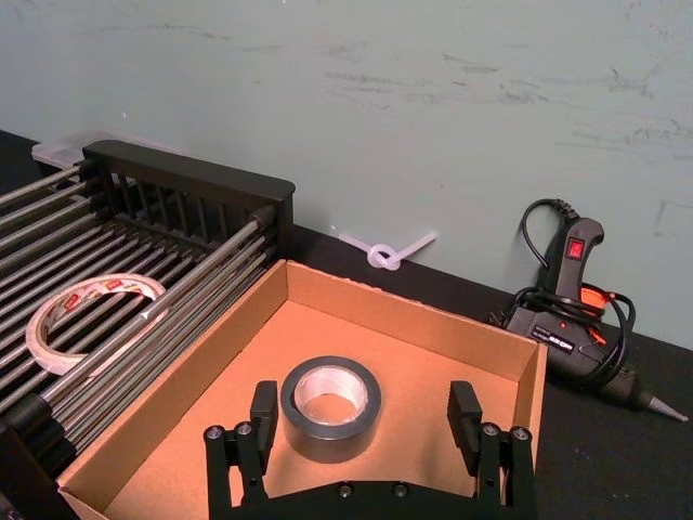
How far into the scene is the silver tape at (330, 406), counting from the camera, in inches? around 11.0in
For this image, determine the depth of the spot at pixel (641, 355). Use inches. around 12.7in
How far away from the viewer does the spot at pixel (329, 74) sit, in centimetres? around 35.2cm
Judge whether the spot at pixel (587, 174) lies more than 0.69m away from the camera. no
